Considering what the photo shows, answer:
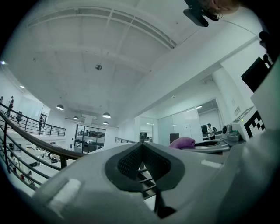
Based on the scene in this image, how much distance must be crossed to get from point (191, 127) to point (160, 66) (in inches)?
100.00

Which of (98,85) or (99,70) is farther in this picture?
(98,85)

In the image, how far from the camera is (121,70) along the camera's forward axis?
7.499ft

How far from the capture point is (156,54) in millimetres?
1667

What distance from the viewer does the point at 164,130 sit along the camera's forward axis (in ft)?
11.433

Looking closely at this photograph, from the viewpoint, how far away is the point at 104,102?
14.044 ft

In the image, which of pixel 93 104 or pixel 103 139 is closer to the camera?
pixel 93 104

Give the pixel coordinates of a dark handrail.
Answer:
[60, 150]

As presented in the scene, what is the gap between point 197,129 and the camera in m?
1.978

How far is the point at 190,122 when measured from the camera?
2.291 metres

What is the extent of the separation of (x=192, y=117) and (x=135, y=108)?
2395 millimetres

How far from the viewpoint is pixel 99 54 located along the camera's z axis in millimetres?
1506

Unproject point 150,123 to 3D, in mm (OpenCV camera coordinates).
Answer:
(633, 793, 3952)

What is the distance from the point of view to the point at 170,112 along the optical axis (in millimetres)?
3346

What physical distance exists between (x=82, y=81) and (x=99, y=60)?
168.4 cm

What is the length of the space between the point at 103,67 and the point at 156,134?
4295mm

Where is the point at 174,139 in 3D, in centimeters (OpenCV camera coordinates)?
(63.1, 54.4, 107.0)

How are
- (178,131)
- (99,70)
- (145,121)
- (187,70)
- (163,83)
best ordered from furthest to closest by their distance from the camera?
(145,121), (178,131), (99,70), (163,83), (187,70)
